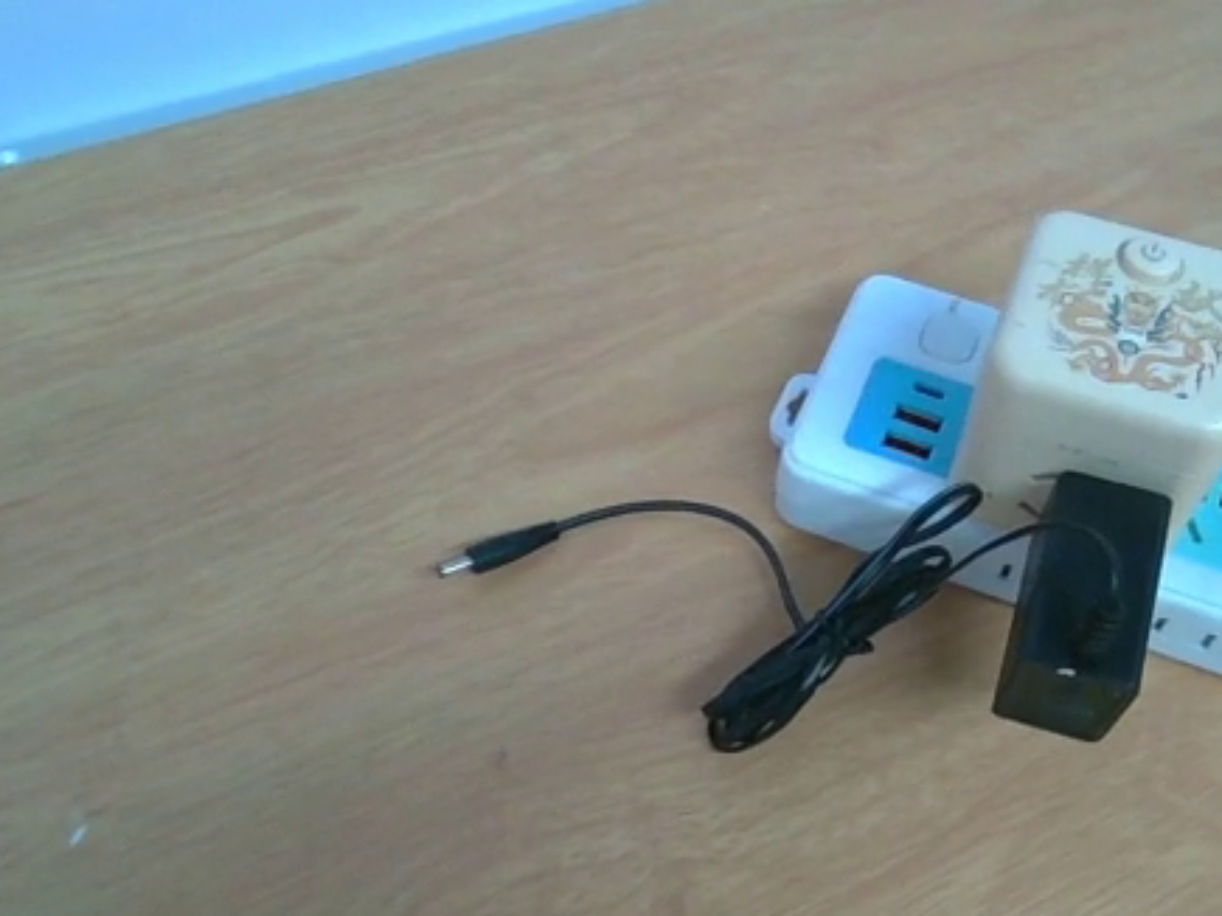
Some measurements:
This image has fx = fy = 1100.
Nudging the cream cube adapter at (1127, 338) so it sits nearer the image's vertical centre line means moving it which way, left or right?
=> left
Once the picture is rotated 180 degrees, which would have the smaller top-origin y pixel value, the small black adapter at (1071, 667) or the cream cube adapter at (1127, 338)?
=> the small black adapter
